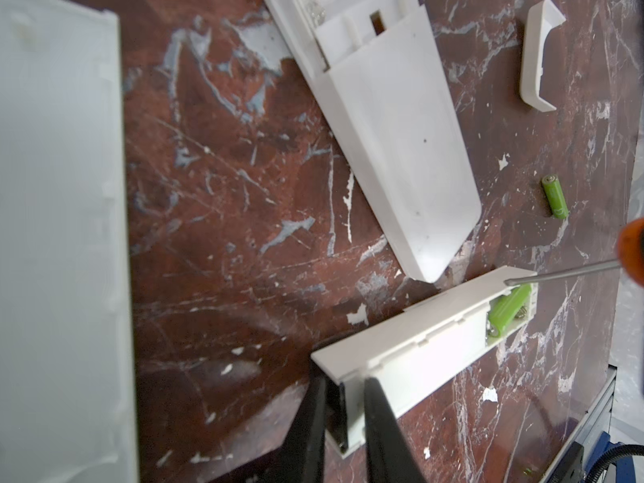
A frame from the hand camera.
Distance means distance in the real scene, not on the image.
**Question:** how far away is the point at (251,334) from the point at (200,143)
Reply in plain English.
**Answer:** From the point at (200,143) to the point at (251,334) it is 5.8 cm.

**Question:** How far off is the point at (200,143) from whoever took this picture? Reply in plain English.
**Answer:** The range from the camera to the point at (200,143) is 8.0 cm.

**Question:** Is the distance from the camera to the point at (275,207) greater than the distance to the point at (472,401)? True or false?
**Answer:** false

**Question:** How much distance separates the camera from the point at (149,385)? Reply in plain English.
**Answer:** The camera sees the point at (149,385) at a depth of 8.1 cm.

**Question:** Checking: how far is the point at (251,334) from my camera right now? Reply in plain English.
**Answer:** In camera coordinates, the point at (251,334) has a depth of 9.4 cm.

**Question:** Range to the point at (316,261)? Reply in plain English.
**Answer:** Looking through the camera, the point at (316,261) is about 10.4 cm away.

